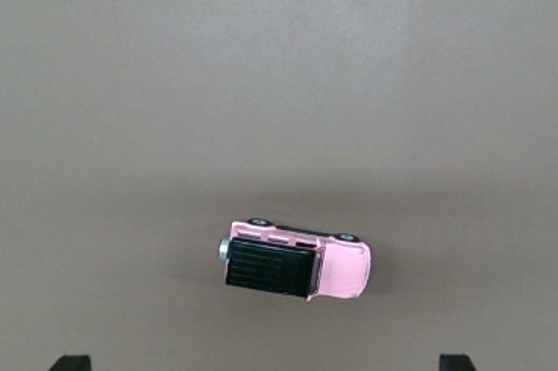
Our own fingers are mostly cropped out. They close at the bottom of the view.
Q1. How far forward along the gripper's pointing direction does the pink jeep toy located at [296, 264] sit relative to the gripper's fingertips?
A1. 31.8 cm

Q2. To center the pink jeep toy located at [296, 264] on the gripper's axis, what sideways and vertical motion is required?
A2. right: 0.4 cm; down: 6.5 cm

